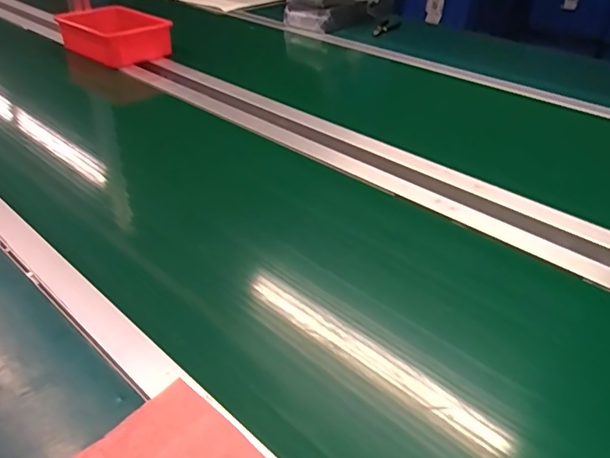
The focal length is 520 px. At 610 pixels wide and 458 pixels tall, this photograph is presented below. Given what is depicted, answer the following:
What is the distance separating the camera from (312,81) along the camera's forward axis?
1.59 metres

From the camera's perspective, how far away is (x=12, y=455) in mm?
387

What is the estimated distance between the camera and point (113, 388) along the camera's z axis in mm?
431

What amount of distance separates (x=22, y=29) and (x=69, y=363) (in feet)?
4.21

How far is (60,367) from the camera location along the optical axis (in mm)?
449

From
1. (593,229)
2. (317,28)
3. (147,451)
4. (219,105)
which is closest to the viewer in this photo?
(147,451)

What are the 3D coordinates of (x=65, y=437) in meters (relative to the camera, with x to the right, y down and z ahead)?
(-0.192, 0.167, 0.399)

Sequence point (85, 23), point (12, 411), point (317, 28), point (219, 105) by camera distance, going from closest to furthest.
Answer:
point (12, 411), point (219, 105), point (85, 23), point (317, 28)

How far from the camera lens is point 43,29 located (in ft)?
4.56

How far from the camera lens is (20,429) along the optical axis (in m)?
0.40

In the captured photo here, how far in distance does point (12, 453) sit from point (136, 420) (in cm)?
9.9

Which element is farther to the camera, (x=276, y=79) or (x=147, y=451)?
(x=276, y=79)

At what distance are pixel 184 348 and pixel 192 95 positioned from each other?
2.587ft

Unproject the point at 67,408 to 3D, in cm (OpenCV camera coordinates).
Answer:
(-20.0, 15.1, 42.0)

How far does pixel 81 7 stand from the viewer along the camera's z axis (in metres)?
1.24

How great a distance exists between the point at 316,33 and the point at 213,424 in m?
1.25

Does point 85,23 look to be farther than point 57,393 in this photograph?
Yes

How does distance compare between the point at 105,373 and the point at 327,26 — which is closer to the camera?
the point at 105,373

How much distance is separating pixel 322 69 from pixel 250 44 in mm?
218

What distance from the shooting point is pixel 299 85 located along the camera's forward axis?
1610 mm

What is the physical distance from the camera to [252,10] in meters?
1.60

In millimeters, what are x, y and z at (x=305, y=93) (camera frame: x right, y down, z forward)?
(0, -424, 1650)

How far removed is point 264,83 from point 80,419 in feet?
4.28
